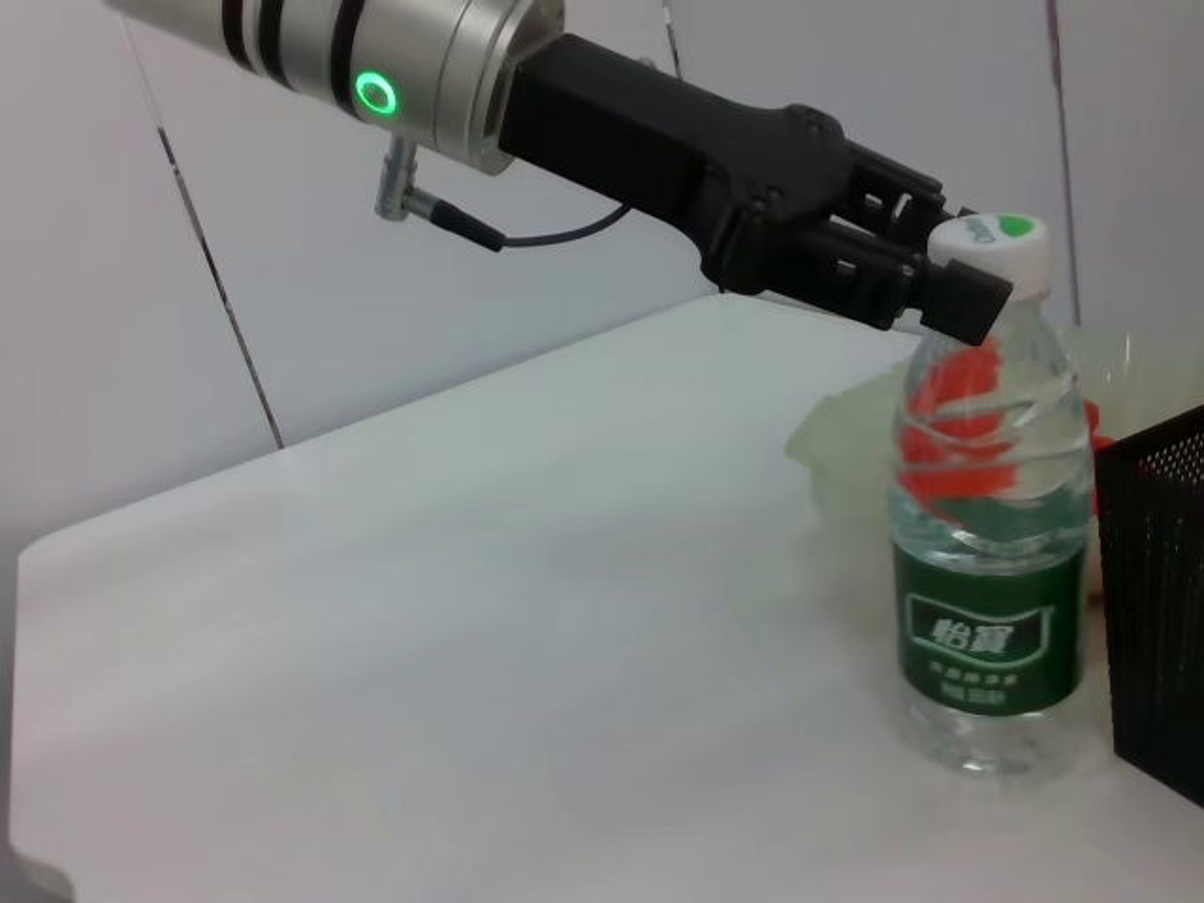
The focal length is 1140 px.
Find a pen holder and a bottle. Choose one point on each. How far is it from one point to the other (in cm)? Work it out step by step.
Pen holder: pixel (1152, 475), depth ≈ 31.9 cm
Bottle: pixel (992, 488), depth ≈ 32.7 cm
Gap across the image ≈ 4.1 cm
Depth gap = 32.7 − 31.9 = 0.8 cm
Total distance = √(gap across the image² + depth gap²) = √(4.1² + 0.8²) = 4.2 cm
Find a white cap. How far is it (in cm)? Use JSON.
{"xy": [1005, 245], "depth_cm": 31.4}
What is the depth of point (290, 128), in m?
0.84
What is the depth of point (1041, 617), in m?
0.35
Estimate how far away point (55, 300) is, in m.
0.80
